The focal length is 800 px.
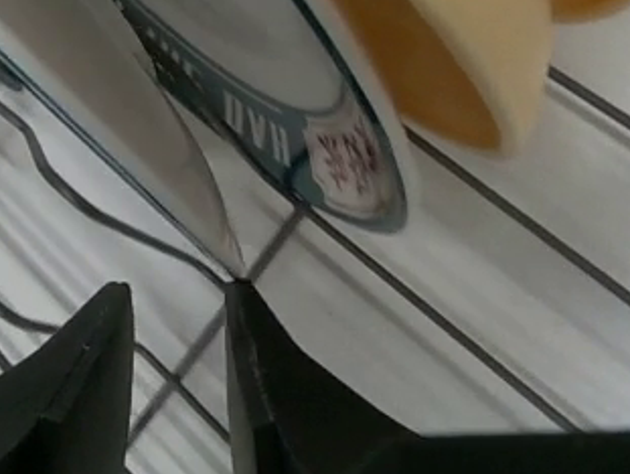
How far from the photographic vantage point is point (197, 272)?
0.799ft

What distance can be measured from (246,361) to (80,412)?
2.2 cm

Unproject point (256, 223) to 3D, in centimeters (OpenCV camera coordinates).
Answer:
(-1.8, -0.4, 23.6)

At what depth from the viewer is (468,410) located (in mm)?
216

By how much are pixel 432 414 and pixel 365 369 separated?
0.021m

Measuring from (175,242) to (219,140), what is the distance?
35mm

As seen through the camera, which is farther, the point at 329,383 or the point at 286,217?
the point at 286,217

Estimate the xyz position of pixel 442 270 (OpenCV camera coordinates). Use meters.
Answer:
(0.033, 0.009, 0.218)

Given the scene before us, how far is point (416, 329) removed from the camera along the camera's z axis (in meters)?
0.220

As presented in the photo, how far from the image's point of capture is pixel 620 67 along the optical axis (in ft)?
0.668

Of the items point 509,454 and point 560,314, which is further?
point 560,314

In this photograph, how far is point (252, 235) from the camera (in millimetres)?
236

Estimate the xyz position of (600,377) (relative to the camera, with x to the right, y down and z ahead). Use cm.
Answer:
(6.8, 3.4, 20.5)

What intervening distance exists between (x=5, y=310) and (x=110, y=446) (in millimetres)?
164

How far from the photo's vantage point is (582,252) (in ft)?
0.677

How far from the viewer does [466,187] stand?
0.216 m

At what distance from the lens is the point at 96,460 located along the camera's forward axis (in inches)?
4.35

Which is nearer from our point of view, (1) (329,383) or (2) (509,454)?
(2) (509,454)

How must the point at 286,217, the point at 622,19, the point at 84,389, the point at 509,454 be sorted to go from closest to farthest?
the point at 509,454
the point at 84,389
the point at 622,19
the point at 286,217

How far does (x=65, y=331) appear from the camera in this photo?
11.3 cm

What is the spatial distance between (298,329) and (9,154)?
12.2cm

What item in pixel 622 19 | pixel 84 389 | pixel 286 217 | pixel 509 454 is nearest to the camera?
pixel 509 454

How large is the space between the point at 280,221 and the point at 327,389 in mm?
140
